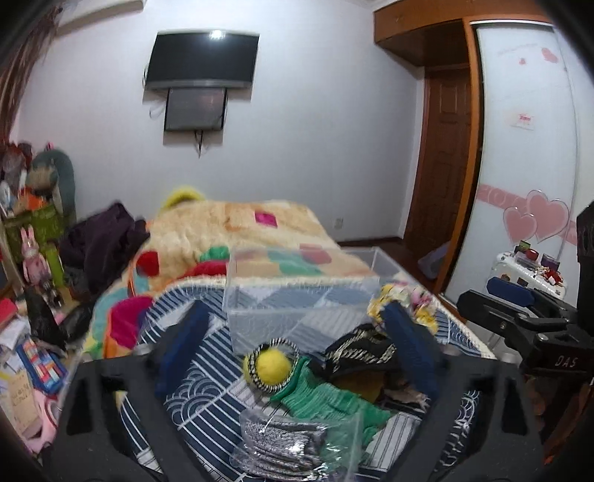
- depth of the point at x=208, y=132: 129.8 cm
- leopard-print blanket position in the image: not visible
